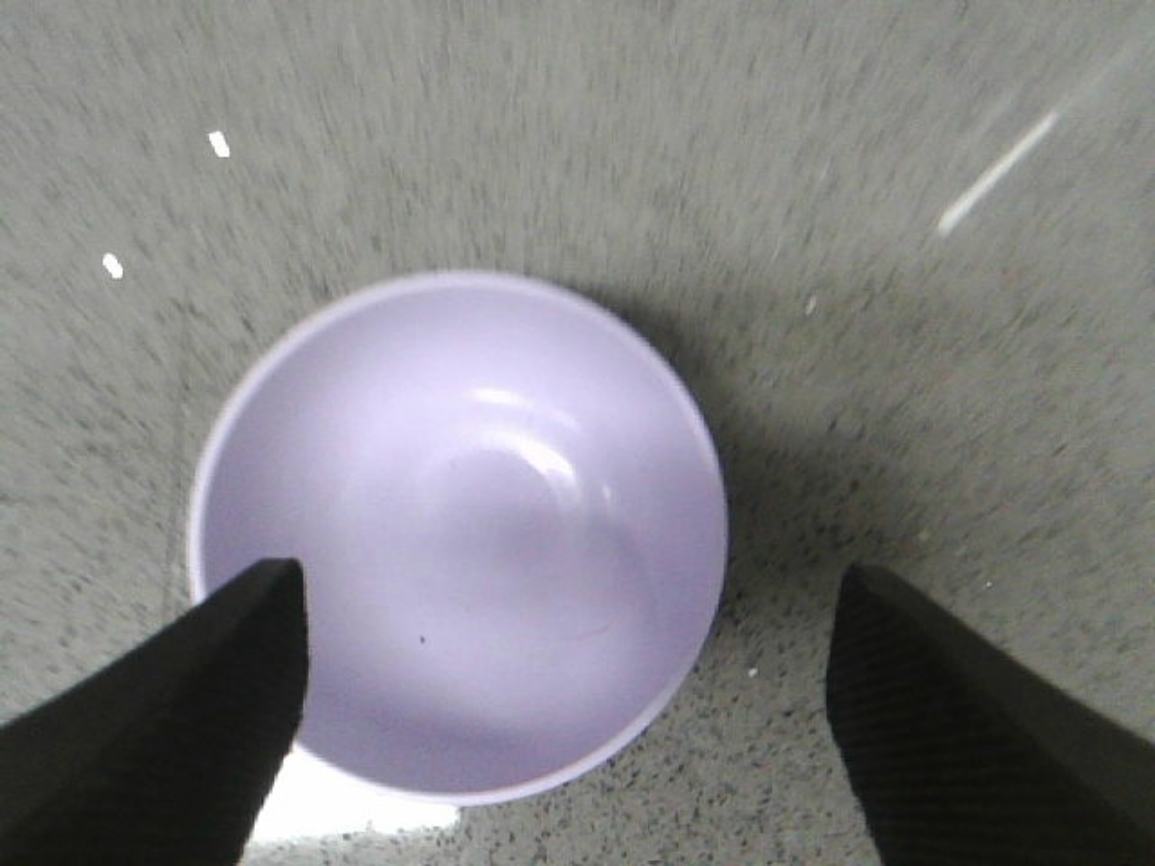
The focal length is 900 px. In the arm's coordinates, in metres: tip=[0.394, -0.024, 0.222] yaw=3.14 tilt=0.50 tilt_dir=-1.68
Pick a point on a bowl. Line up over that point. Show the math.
Bowl: pixel (482, 468)
Where the gripper would land: (535, 568)
Error right in the picture: about -0.016 m
Error up in the picture: about 0.029 m
Picture right, in the arm's axes = (cos(yaw), sin(yaw)) = (cos(3.14), sin(3.14)) = (-1.000, 0.002)
Picture up, in the arm's axes = (-sin(yaw), cos(yaw)) = (-0.002, -1.000)
Move = error right * picture right + error up * picture up = -0.016 * (-1.000, 0.002) + 0.029 * (-0.002, -1.000) = (0.016, -0.029) m
Target = tip + move = (0.394, -0.024) + (0.016, -0.029) = (0.410, -0.053) m
Length of the move = sqrt(0.016^2 + (-0.029)^2) = 0.033 m
Already lined up (within 0.02 m)? 0.033 >= 0.02, so no
